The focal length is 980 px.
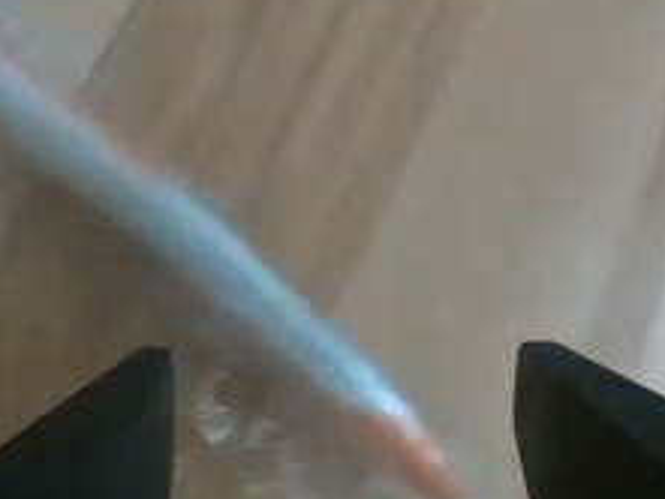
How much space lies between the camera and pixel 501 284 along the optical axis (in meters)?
0.154

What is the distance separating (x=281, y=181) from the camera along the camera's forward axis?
0.438 feet

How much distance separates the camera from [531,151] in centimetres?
15.8

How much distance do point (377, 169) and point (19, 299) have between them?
55 mm

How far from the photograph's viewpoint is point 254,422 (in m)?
0.130

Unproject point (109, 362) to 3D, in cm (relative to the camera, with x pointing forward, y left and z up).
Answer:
(11.9, 2.8, -1.4)

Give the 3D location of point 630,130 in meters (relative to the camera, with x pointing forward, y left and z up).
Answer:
(0.171, -0.051, 0.021)

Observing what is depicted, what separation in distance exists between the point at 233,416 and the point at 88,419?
0.047 metres

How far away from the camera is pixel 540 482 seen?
10.1 centimetres

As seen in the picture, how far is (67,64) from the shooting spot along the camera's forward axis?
11.8 centimetres

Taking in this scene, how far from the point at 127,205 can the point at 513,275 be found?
0.065 metres

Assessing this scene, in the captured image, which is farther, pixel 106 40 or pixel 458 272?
pixel 458 272

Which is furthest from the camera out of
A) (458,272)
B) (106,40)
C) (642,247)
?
(642,247)

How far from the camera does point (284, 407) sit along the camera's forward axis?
132mm

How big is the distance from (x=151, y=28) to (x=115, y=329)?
39 mm

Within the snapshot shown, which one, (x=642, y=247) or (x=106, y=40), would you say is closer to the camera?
(x=106, y=40)

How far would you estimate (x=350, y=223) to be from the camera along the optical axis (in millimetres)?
139

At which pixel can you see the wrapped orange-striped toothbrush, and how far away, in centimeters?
[7,112], 11.3 centimeters
